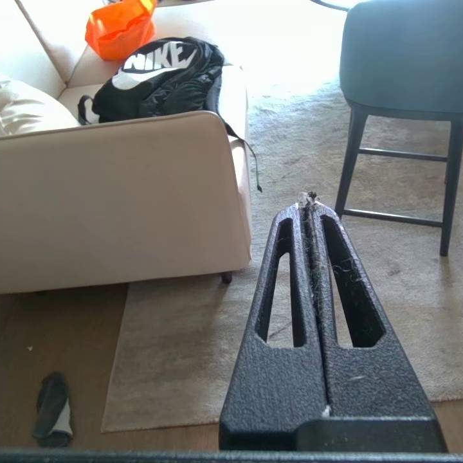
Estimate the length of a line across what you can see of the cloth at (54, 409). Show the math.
Physical span ≈ 9.2 cm
Endpoints: (36, 407), (70, 411)
Span in the image = √((70 − 36)² + (411 − 407)²) = 34 px
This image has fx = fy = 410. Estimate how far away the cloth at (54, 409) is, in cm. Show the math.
Distance = focal length × physical span / span in the image = 410 × 9.2 / 34 = 110.9 cm
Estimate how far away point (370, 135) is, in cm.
184.3
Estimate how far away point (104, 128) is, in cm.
85.8
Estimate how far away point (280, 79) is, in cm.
222.4
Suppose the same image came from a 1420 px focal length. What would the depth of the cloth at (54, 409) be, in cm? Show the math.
Distance = focal length × physical span / span in the image = 1420 × 9.2 / 34 = 384.2 cm
